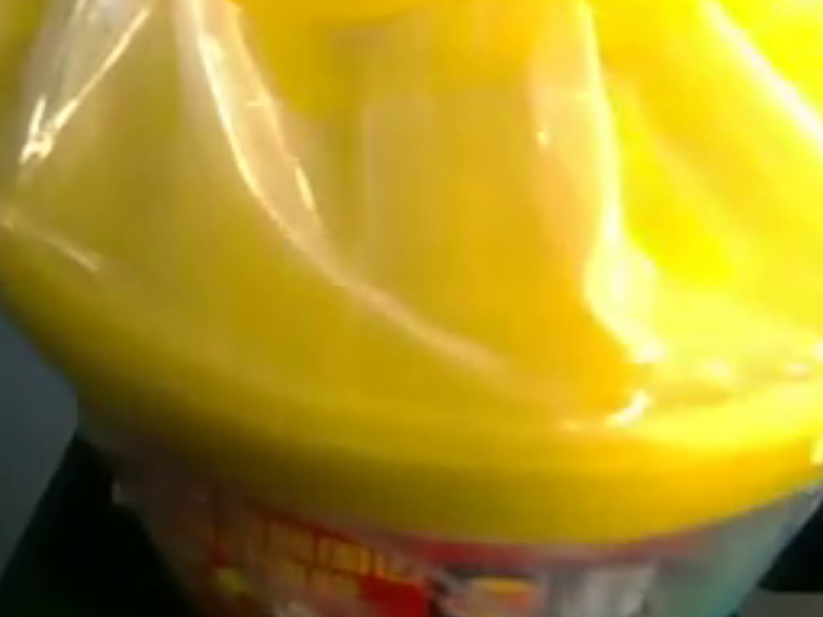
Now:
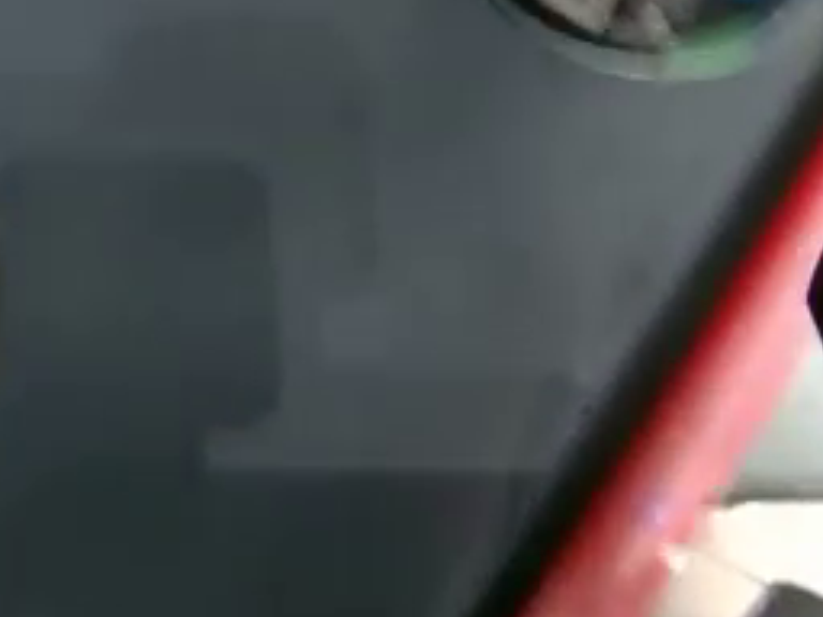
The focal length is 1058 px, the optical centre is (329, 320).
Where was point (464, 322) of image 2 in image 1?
out of view
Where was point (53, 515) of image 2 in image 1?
out of view
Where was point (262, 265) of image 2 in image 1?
out of view
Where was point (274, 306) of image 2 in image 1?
out of view
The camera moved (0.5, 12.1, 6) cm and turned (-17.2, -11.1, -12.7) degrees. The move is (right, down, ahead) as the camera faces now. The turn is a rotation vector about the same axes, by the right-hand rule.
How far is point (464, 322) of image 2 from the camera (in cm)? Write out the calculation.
In image 1: out of view, so can't triangulate
Depth ≈ 17.0 cm
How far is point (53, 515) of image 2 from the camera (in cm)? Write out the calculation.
In image 1: out of view, so can't triangulate
Depth ≈ 16.2 cm
